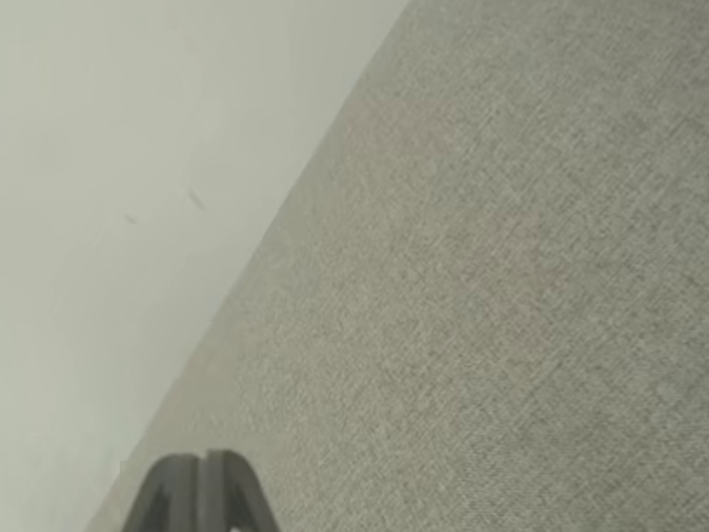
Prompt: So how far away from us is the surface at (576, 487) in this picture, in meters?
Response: 0.198 m.

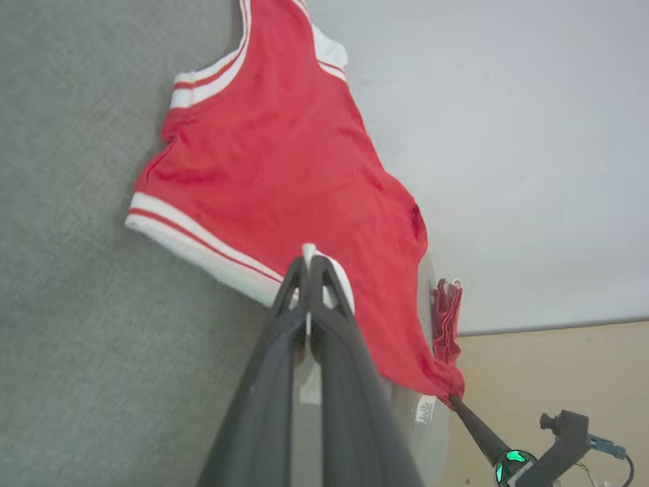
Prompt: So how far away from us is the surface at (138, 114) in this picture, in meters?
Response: 0.175 m.

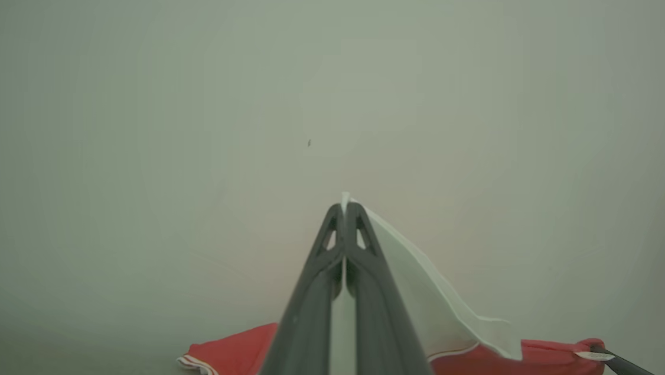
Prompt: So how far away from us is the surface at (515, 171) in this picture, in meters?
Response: 0.492 m.

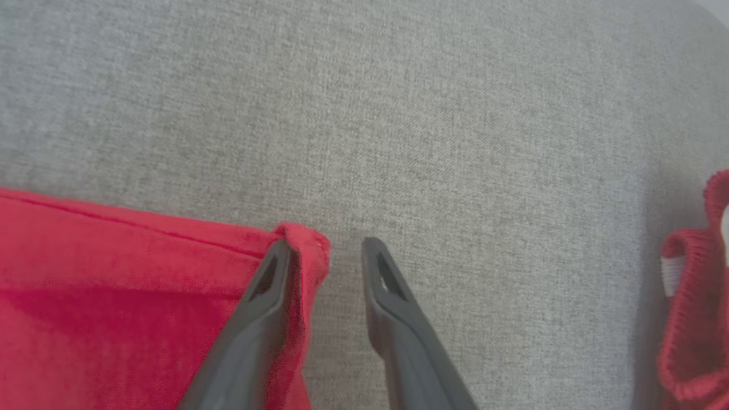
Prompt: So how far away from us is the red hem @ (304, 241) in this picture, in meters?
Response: 0.106 m.

